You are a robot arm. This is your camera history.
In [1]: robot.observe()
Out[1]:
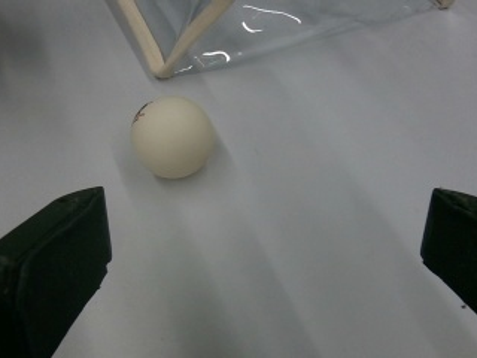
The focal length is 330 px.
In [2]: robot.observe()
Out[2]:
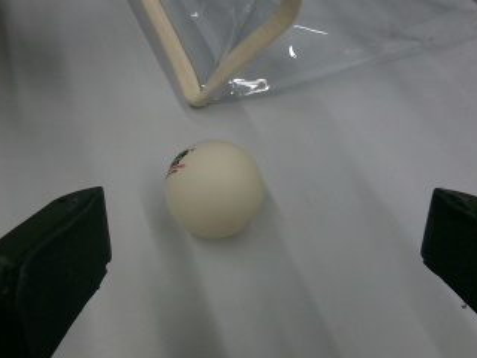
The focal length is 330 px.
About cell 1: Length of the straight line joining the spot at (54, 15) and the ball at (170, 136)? 0.161m
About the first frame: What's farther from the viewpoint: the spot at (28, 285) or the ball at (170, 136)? the ball at (170, 136)
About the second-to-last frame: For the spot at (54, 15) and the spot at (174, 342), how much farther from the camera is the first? 0.092m
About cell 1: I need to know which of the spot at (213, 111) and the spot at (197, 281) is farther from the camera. the spot at (213, 111)
